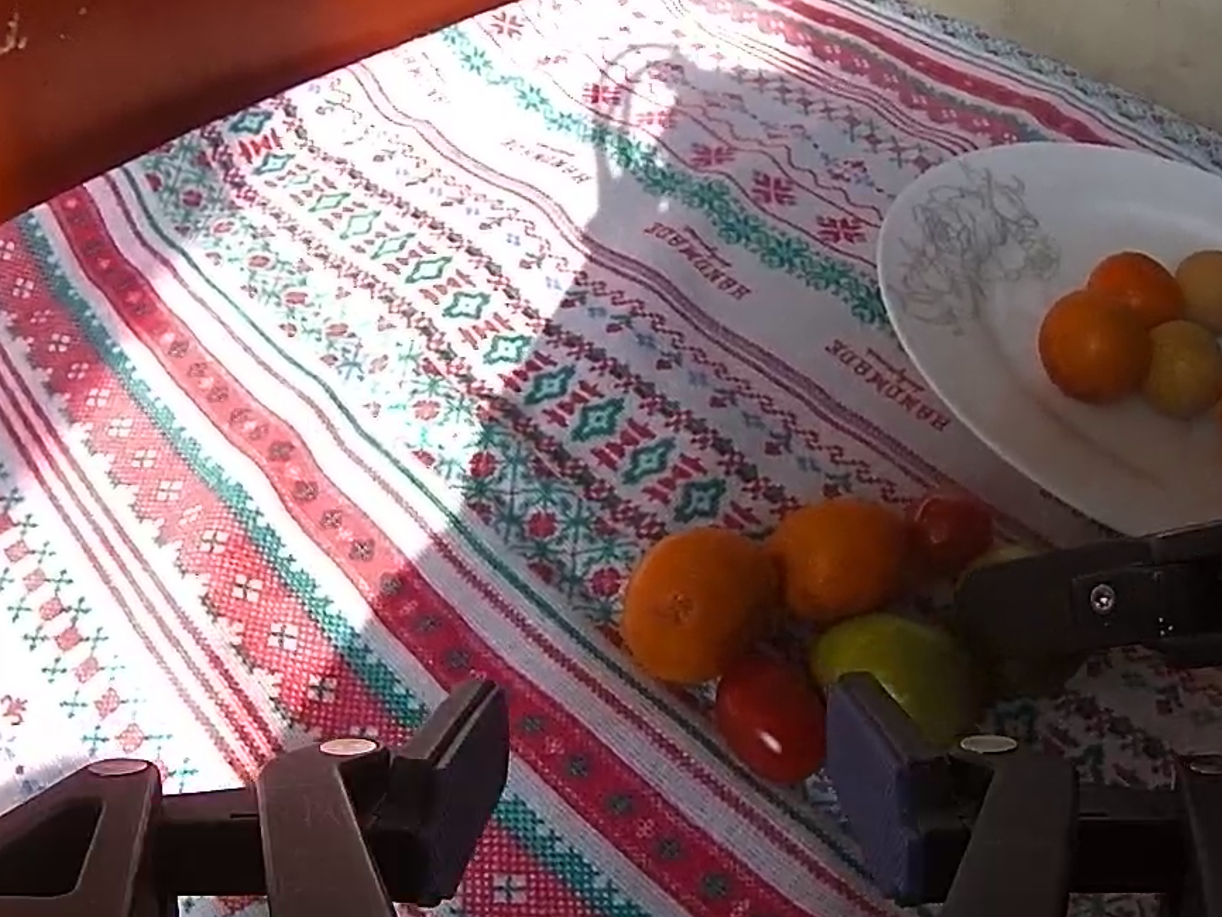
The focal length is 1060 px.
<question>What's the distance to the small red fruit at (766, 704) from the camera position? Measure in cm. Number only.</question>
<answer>19.5</answer>
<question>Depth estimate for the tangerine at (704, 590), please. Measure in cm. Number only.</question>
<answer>19.8</answer>
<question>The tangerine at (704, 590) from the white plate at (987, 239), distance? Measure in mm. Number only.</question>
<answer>180</answer>
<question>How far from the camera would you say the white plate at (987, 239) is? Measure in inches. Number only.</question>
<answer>12.6</answer>
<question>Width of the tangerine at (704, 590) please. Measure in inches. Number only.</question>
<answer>1.1</answer>
